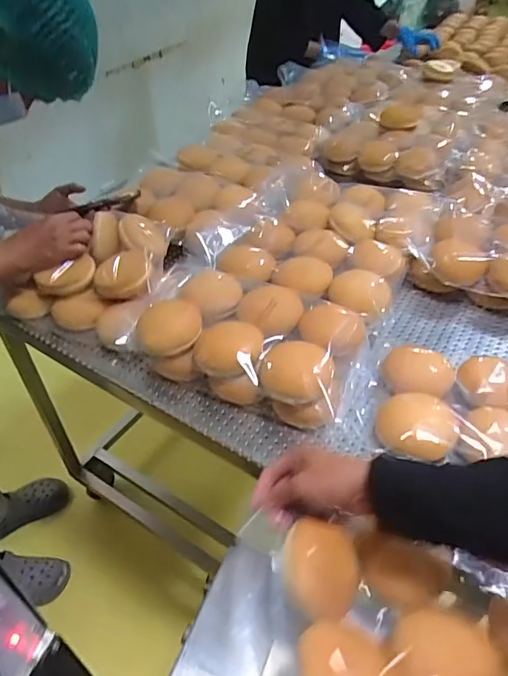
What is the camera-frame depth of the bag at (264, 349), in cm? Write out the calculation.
Edges: (139, 317), (339, 392)
Real span across the line of sight ≈ 32.8 cm
Apparent span = √((339 − 139)² + (392 − 317)²) = 214 px
Focal length ≈ 490 px
Distance = focal length × real span / apparent span = 490 × 32.8 / 214 = 75.1 cm
